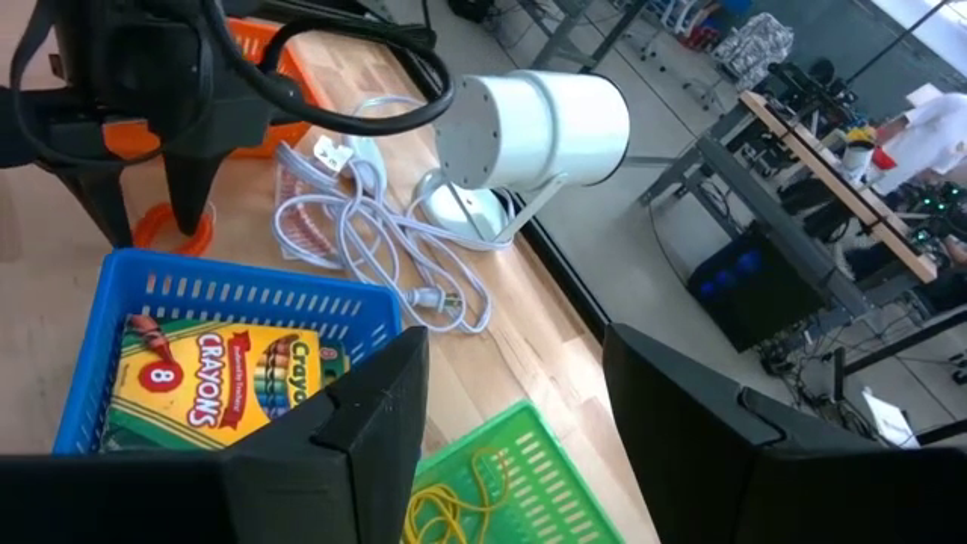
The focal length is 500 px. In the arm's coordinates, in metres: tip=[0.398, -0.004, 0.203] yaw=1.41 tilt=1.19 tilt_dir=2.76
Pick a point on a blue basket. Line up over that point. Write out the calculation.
Blue basket: pixel (213, 304)
Going straight down, the gripper lands: below the picture
Error right in the picture: about -0.085 m
Error up in the picture: about 0.113 m
Picture right, in the arm's axes = (cos(yaw), sin(yaw)) = (cos(1.41), sin(1.41)) = (0.160, 0.987)
Picture up, in the arm's axes = (-sin(yaw), cos(yaw)) = (-0.987, 0.160)
Move = error right * picture right + error up * picture up = -0.085 * (0.160, 0.987) + 0.113 * (-0.987, 0.160) = (-0.125, -0.066) m
New position = tip + move = (0.398, -0.004) + (-0.125, -0.066) = (0.273, -0.070) m
Distance to move = sqrt((-0.125)^2 + (-0.066)^2) = 0.141 m
Lined up before the move (within 0.02 m)? 0.141 >= 0.02, so no
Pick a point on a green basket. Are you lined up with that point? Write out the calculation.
Green basket: pixel (470, 484)
Going straight down, the gripper lands: below the picture
Error right in the picture: about 0.099 m
Error up in the picture: about 0.065 m
Picture right, in the arm's axes = (cos(yaw), sin(yaw)) = (cos(1.41), sin(1.41)) = (0.160, 0.987)
Picture up, in the arm's axes = (-sin(yaw), cos(yaw)) = (-0.987, 0.160)
Move = error right * picture right + error up * picture up = 0.099 * (0.160, 0.987) + 0.065 * (-0.987, 0.160) = (-0.048, 0.108) m
New position = tip + move = (0.398, -0.004) + (-0.048, 0.108) = (0.350, 0.104) m
Distance to move = sqrt((-0.048)^2 + 0.108^2) = 0.118 m
Lined up (within 0.02 m)? 0.118 >= 0.02, so no
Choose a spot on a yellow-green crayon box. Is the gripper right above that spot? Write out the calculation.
Yellow-green crayon box: pixel (204, 370)
Going straight down, the gripper lands: below the picture
Error right in the picture: about -0.076 m
Error up in the picture: about 0.073 m
Picture right, in the arm's axes = (cos(yaw), sin(yaw)) = (cos(1.41), sin(1.41)) = (0.160, 0.987)
Picture up, in the arm's axes = (-sin(yaw), cos(yaw)) = (-0.987, 0.160)
Move = error right * picture right + error up * picture up = -0.076 * (0.160, 0.987) + 0.073 * (-0.987, 0.160) = (-0.084, -0.063) m
New position = tip + move = (0.398, -0.004) + (-0.084, -0.063) = (0.314, -0.067) m
Distance to move = sqrt((-0.084)^2 + (-0.063)^2) = 0.105 m
Lined up (within 0.02 m)? 0.105 >= 0.02, so no
